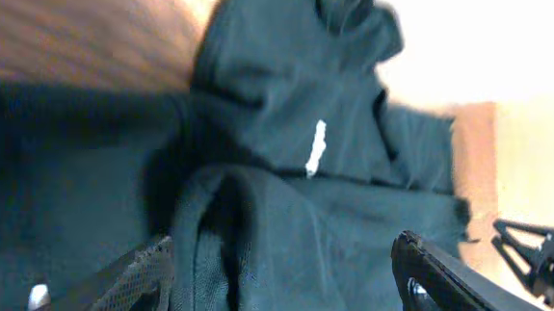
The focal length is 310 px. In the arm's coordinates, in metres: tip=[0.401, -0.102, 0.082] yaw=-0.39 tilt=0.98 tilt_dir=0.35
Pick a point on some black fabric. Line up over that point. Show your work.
Black fabric: at (263, 157)
Going straight down, the gripper lands at: (141, 219)
Gap right in the image ~ 0.083 m
Gap up in the image ~ 0.037 m
Image right, in the arm's axes = (cos(yaw), sin(yaw)) = (cos(-0.39), sin(-0.39)) = (0.925, -0.380)
Image up, in the arm's axes = (-sin(yaw), cos(yaw)) = (0.380, 0.925)
Move = gap right * image right + gap up * image up = 0.083 * (0.925, -0.380) + 0.037 * (0.380, 0.925) = (0.091, 0.003) m
Target = tip + move = (0.401, -0.102) + (0.091, 0.003) = (0.492, -0.099) m
Length of the move = sqrt(0.091**2 + 0.003**2) = 0.091 m
Lined up before moving (within 0.02 m)? 0.091 >= 0.02, so no
